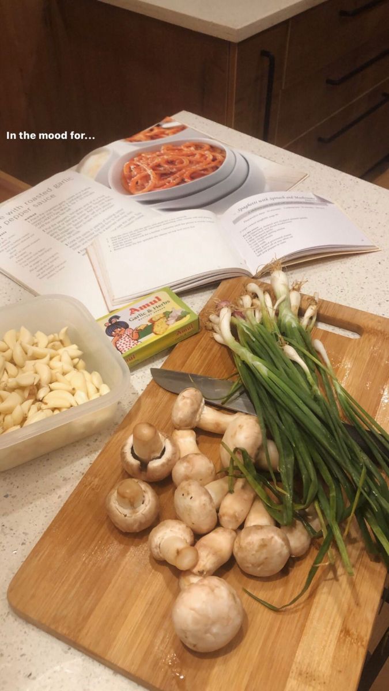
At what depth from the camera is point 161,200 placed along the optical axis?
1188 millimetres

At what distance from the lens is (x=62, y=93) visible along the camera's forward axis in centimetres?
216

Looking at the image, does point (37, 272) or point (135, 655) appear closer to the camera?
point (135, 655)

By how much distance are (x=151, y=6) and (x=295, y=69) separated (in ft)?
1.72

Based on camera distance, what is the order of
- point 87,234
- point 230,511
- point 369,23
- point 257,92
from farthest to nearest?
point 369,23
point 257,92
point 87,234
point 230,511

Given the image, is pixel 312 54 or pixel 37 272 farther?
pixel 312 54

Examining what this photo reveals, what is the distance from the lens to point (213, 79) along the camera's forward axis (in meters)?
1.64

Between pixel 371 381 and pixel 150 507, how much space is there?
0.41 meters

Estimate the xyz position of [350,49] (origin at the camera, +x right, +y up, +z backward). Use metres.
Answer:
(0.59, 1.12, -2.01)

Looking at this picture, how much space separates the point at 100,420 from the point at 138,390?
4.1 inches

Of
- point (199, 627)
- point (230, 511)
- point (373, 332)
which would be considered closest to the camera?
point (199, 627)

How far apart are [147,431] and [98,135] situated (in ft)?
6.15

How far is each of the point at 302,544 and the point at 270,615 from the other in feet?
0.28

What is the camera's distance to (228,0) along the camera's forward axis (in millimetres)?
1632

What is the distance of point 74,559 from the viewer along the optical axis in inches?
25.5

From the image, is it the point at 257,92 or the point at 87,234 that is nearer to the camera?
the point at 87,234

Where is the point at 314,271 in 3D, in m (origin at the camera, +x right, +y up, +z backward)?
(0.24, 0.15, -1.06)

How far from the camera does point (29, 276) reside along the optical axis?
1020 mm

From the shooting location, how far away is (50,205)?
3.81 ft

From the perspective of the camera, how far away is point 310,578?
0.59 metres

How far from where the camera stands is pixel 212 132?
57.8 inches

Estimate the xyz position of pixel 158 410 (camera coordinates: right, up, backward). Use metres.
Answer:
(-0.05, -0.10, -0.80)

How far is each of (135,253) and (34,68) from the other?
4.82 ft
